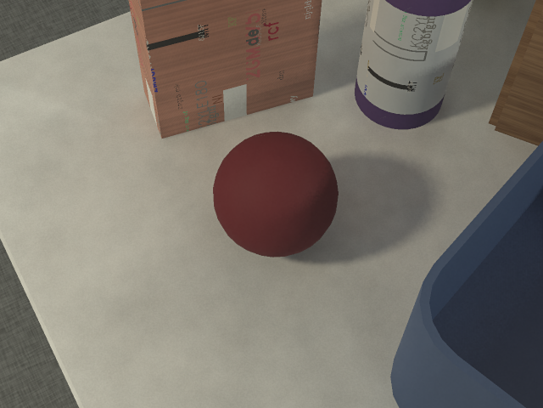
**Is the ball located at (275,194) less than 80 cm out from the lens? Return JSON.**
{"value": true}

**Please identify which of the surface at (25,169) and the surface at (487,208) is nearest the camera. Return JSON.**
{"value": "surface at (487,208)"}

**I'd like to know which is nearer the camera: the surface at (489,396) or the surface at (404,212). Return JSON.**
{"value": "surface at (489,396)"}

